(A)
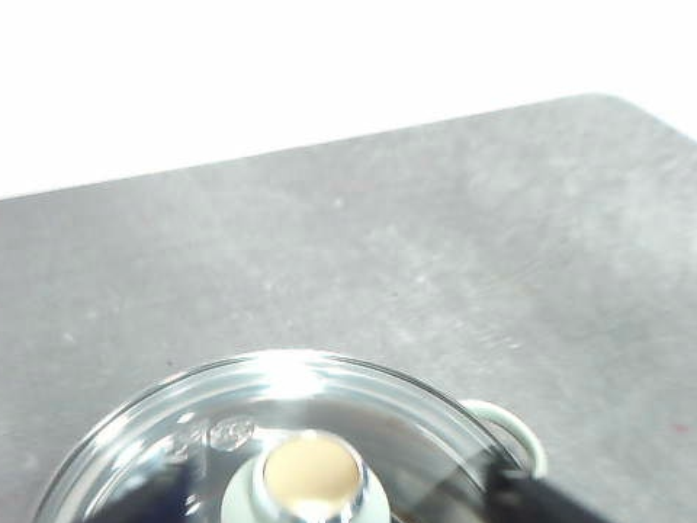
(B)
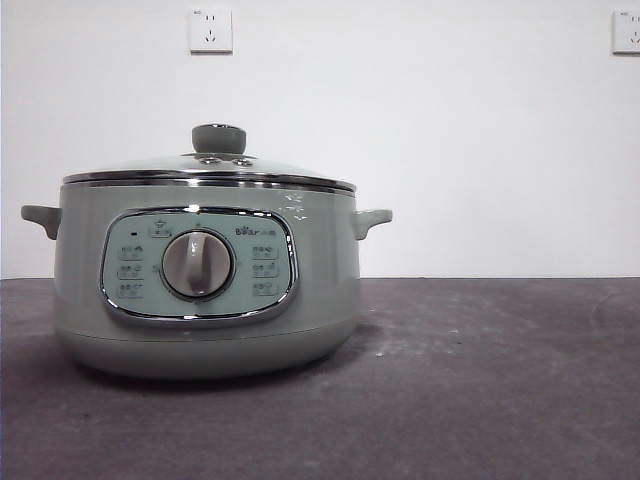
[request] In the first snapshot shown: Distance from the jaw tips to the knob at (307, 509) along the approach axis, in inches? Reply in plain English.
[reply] Looking down the gripper's axis, the fingertips are behind the knob at (307, 509) by 3.8 in.
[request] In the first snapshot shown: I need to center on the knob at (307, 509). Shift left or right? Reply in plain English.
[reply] The knob at (307, 509) is positioned to the gripper's left.
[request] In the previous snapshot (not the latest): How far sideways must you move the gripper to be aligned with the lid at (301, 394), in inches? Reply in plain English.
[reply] Lining my fingers up with the lid at (301, 394) takes a sideways move of 0.8 in left.
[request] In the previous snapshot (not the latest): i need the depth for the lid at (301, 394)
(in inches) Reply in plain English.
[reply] The camera is separated from the lid at (301, 394) by 14.6 in.
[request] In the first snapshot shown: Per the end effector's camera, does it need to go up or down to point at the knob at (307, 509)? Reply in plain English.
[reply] To face the knob at (307, 509) head-on, the arm should shift in its camera frame down.
